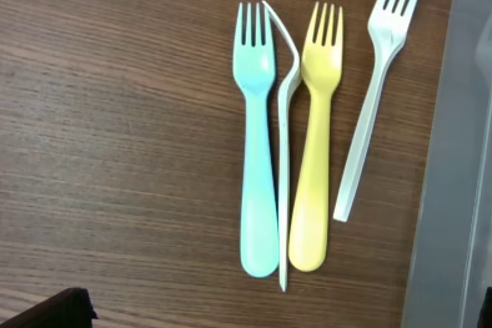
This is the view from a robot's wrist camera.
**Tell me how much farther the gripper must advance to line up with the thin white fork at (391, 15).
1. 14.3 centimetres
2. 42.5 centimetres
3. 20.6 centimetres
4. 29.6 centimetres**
3. 20.6 centimetres

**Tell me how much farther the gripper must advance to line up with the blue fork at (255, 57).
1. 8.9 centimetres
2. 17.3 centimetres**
2. 17.3 centimetres

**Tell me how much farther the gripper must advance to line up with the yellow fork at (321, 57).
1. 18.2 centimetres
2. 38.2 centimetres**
1. 18.2 centimetres

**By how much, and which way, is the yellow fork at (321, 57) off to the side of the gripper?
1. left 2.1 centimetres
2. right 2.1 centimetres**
2. right 2.1 centimetres

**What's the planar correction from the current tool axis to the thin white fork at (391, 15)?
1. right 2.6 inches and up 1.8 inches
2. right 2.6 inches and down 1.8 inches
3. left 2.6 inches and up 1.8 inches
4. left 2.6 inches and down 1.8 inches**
1. right 2.6 inches and up 1.8 inches

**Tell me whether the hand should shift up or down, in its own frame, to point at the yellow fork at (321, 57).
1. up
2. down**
1. up

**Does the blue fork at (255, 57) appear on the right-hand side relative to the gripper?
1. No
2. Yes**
1. No

